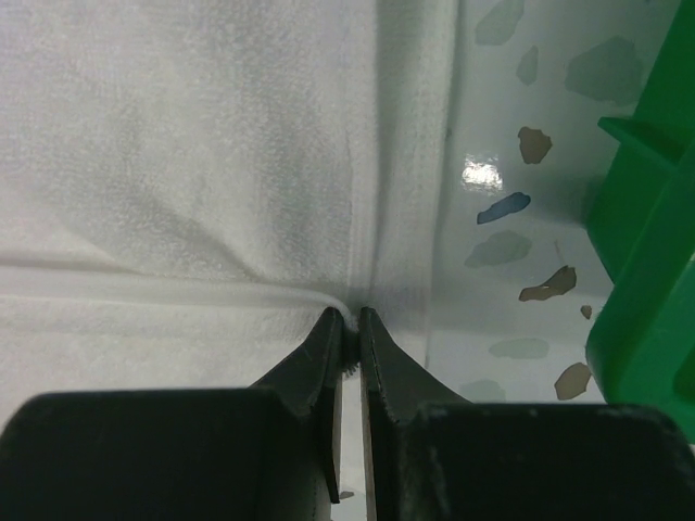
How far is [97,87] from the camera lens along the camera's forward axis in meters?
0.120

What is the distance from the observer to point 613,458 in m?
0.030

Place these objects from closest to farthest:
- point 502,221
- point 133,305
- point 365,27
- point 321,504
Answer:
point 321,504
point 365,27
point 502,221
point 133,305

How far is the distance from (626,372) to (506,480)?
0.061m

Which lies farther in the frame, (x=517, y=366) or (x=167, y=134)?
(x=517, y=366)

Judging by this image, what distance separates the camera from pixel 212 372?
6.93 inches

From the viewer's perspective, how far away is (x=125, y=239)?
143mm

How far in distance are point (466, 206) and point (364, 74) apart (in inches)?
1.90

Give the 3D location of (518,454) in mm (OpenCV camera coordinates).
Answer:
(12, 14, 31)

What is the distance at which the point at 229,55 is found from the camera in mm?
112

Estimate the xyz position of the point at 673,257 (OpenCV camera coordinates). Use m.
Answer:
(0.049, -0.001, 0.065)

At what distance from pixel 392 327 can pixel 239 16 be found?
107 millimetres

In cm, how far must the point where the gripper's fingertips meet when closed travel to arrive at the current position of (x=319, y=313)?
1.2

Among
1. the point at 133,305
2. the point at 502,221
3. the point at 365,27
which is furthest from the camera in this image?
the point at 133,305

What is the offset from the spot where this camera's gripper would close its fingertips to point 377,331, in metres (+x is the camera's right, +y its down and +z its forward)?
(0.007, 0.000, -0.031)

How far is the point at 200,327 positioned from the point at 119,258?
38mm

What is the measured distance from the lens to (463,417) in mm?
32

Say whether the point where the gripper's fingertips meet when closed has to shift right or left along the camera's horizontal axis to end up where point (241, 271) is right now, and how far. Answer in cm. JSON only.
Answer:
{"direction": "left", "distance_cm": 3.8}

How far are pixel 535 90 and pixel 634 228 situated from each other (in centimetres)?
4.3

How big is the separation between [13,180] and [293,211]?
0.091m

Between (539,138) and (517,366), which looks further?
(517,366)

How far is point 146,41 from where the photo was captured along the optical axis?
4.44 inches

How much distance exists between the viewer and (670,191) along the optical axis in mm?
67

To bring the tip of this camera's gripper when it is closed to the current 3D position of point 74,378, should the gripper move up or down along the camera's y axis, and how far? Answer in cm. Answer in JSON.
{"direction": "down", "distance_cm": 3.0}

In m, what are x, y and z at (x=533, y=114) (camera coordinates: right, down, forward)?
(0.047, -0.041, 0.113)

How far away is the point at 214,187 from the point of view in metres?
0.131
